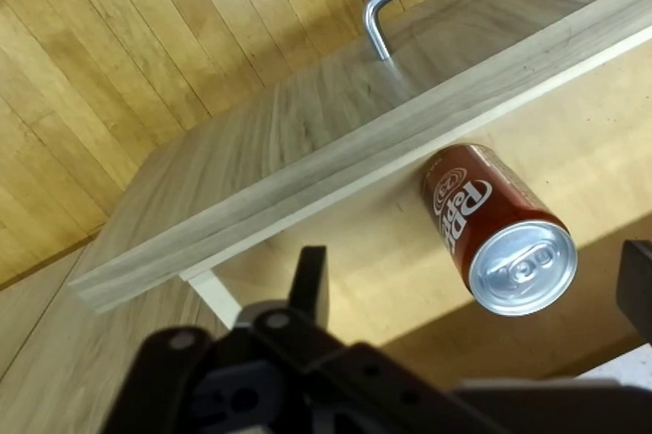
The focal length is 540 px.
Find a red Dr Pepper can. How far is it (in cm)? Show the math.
Location: (506, 240)
Edges: (449, 250), (541, 203)
Apparent size = sqrt((541 - 449)^2 + (250 - 203)^2) = 103 px
True size ≈ 5.1 cm
Distance = focal length * true size / apparent size = 540 * 5.1 / 103 = 26.7 cm
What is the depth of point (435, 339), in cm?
39.9
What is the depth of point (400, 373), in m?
0.092
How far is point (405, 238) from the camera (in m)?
0.363
